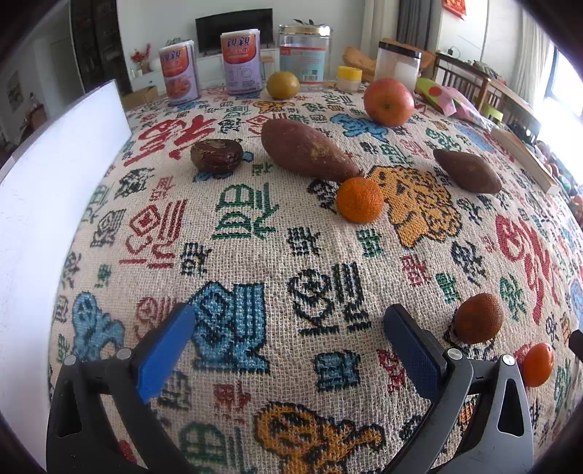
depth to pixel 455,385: 4.6 centimeters
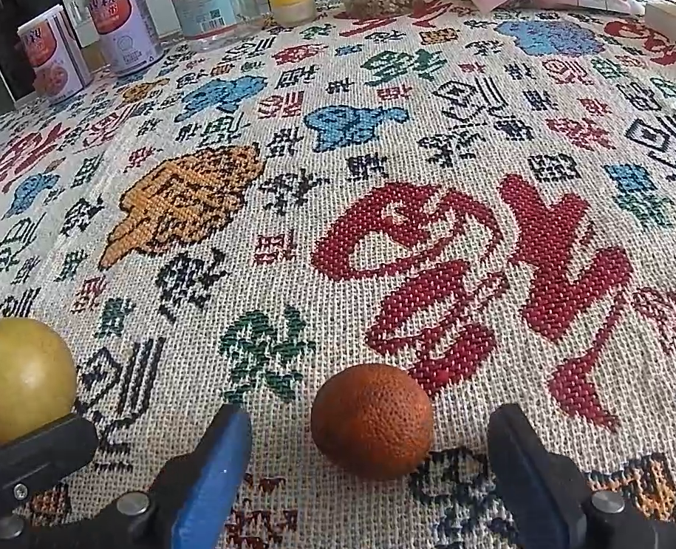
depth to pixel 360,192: 20.8 centimeters
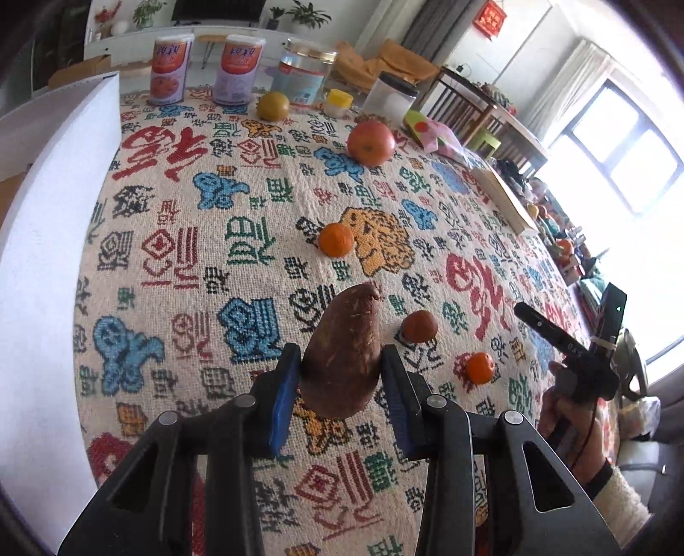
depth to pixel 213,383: 15.6 centimeters
